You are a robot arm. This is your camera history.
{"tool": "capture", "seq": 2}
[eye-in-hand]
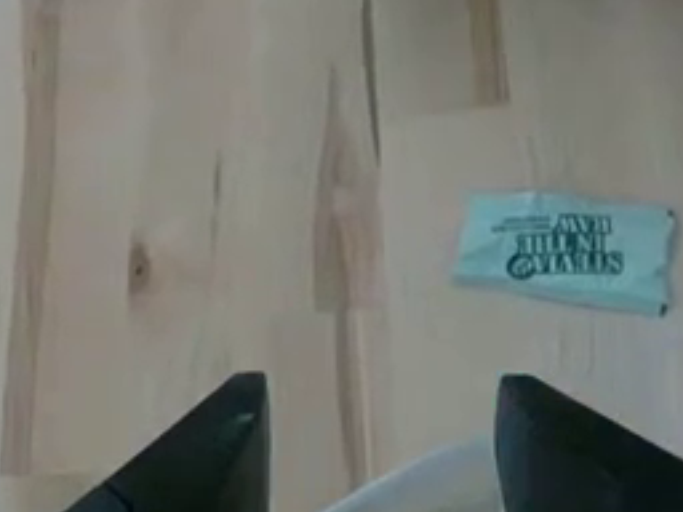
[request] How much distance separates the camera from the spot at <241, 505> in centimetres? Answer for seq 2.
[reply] About 8.3 cm.
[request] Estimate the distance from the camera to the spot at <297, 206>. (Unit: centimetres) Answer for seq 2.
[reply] About 28.6 cm.
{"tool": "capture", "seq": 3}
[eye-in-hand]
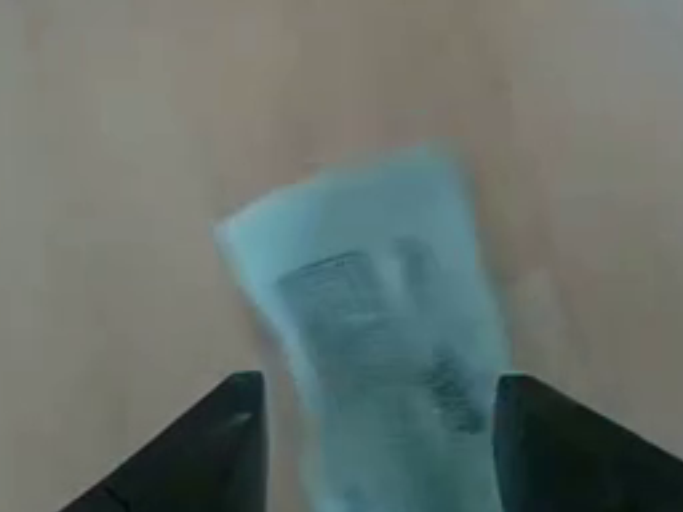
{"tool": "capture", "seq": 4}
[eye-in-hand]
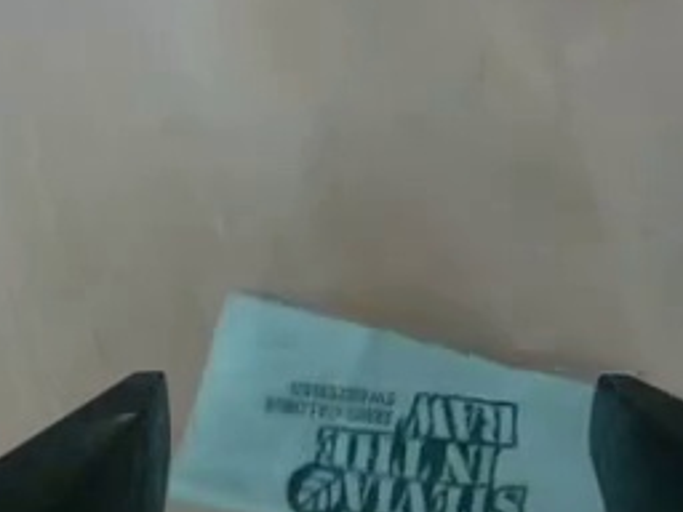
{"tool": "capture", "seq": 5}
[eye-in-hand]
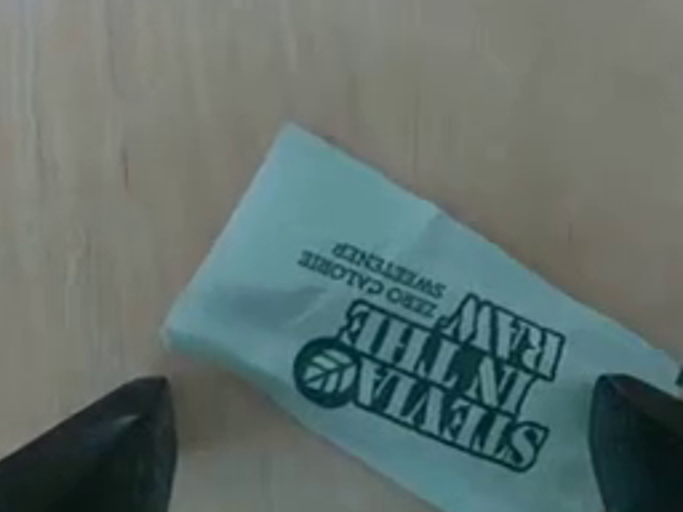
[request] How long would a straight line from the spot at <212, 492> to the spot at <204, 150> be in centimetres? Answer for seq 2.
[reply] About 23.6 cm.
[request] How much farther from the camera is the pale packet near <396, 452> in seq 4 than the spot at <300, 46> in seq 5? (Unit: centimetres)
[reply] 2.1 cm.
